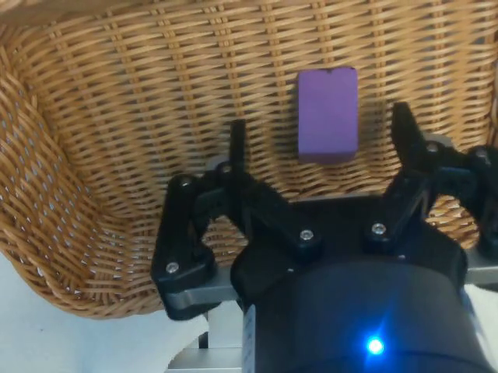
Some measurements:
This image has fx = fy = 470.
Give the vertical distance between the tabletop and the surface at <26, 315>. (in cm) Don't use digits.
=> Zero centimetres
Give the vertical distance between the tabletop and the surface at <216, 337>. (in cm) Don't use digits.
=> Zero centimetres
